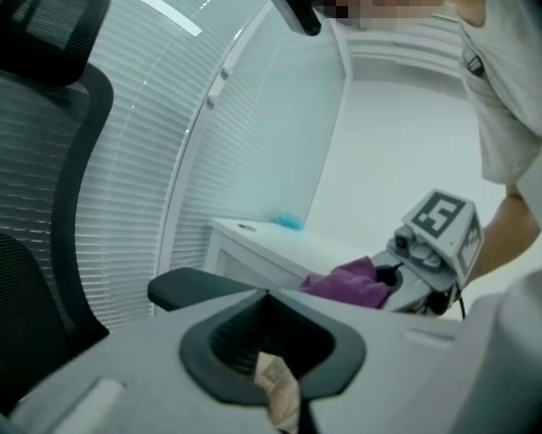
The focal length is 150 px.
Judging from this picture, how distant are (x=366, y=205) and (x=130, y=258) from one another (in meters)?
1.454

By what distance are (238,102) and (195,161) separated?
257mm

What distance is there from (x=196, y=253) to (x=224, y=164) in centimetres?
33.3

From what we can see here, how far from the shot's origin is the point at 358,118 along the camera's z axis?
118.8cm

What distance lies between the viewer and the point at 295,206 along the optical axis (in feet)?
3.495

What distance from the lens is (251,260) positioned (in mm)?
393

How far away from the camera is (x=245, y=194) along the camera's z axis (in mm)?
622

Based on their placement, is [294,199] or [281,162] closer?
[281,162]

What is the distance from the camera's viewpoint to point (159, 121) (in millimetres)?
282

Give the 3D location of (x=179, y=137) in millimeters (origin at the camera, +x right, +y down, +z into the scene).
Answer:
(-242, -213, 338)

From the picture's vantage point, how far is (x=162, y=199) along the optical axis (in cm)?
35.8

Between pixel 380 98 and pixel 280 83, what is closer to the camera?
pixel 280 83

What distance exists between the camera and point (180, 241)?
0.436 meters

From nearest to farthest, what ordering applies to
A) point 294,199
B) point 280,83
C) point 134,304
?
1. point 134,304
2. point 280,83
3. point 294,199

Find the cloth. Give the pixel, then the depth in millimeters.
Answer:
(345, 286), 146 millimeters

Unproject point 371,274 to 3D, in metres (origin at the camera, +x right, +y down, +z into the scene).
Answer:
(0.126, 0.071, 0.166)

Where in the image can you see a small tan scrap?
(277, 389)

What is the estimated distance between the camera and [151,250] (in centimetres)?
36.6

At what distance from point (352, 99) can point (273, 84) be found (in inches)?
48.30
